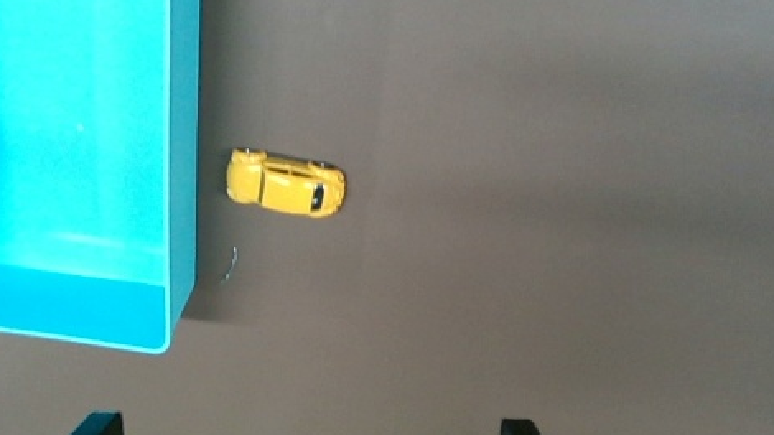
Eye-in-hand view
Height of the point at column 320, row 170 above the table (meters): 0.02
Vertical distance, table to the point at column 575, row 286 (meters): 0.00
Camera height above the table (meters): 0.55
